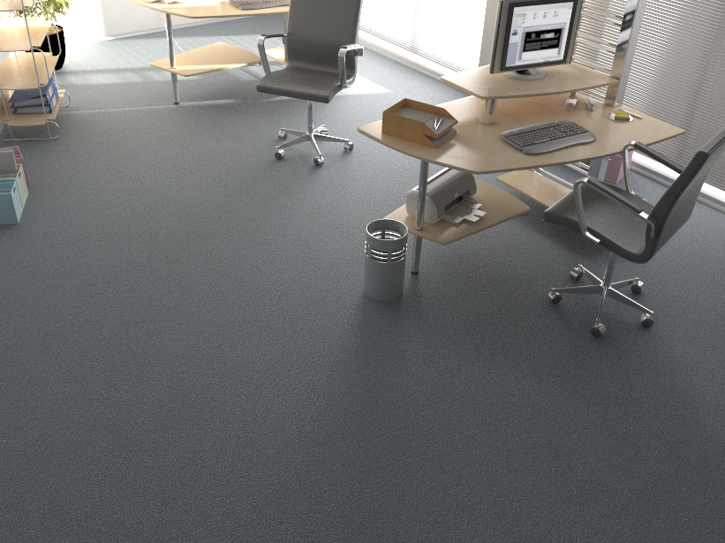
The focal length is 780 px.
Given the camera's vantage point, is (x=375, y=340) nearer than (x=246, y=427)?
No

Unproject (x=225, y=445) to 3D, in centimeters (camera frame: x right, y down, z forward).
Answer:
(-55, 70, 313)

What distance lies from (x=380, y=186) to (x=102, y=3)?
3.65 m

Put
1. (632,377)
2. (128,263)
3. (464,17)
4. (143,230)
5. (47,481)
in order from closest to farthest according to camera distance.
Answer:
(47,481)
(632,377)
(128,263)
(143,230)
(464,17)

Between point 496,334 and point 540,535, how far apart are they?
3.87 ft

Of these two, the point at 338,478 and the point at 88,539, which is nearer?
the point at 88,539

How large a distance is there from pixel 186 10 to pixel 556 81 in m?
2.76

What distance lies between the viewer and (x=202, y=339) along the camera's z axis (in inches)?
145

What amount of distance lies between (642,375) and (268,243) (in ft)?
6.88

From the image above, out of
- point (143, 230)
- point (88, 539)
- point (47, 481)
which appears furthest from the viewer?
point (143, 230)

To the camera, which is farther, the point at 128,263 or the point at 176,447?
the point at 128,263

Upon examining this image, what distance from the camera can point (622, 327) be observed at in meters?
3.88

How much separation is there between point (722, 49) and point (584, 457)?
2.91 meters

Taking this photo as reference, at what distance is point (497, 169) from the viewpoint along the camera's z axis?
3.65 meters

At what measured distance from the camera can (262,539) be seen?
9.07 ft

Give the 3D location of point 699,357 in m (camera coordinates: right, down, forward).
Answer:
(1.61, 0.41, 3.71)

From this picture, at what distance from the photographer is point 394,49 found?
7171 millimetres

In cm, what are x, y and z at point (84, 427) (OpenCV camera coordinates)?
(-113, 63, 318)

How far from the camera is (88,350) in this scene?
358 centimetres

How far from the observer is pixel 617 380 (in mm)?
3548

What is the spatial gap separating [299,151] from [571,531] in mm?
3360

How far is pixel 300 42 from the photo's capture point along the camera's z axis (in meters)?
5.25

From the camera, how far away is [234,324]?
378 centimetres
